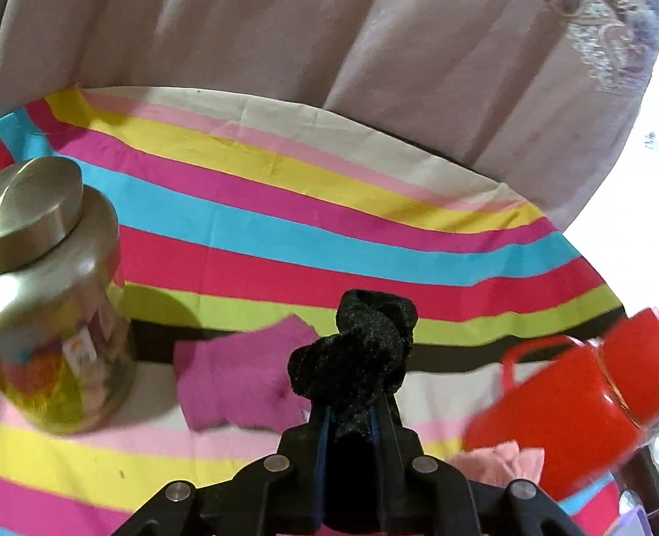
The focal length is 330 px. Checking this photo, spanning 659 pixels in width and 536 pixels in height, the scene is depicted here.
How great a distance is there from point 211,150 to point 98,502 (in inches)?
15.80

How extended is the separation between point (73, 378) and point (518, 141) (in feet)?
2.165

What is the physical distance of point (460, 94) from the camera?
42.0 centimetres

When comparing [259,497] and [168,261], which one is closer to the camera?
[259,497]

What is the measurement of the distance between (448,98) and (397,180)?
15.8cm

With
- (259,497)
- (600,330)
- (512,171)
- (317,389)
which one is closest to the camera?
(259,497)

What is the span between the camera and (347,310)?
0.126m

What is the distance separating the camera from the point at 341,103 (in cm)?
42.4

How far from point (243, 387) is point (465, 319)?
33.3 cm

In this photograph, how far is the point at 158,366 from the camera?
0.244m

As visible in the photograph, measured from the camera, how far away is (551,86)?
383 mm

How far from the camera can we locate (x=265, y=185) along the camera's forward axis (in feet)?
1.397

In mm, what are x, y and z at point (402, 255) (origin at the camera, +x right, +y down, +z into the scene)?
(111, -20, 489)

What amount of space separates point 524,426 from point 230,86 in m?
0.500

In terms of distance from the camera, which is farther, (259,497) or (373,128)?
(373,128)

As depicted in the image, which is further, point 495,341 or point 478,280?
point 478,280

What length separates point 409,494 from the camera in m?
0.060

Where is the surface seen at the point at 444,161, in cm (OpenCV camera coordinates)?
(18.4, -18.0, 49.3)

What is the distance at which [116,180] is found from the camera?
32.1cm

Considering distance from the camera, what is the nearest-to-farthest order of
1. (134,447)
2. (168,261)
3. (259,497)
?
(259,497)
(134,447)
(168,261)

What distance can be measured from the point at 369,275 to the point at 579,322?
0.360 metres

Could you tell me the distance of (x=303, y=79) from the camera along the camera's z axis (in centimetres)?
39.3

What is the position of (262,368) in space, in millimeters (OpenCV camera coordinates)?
(-56, 82, 257)
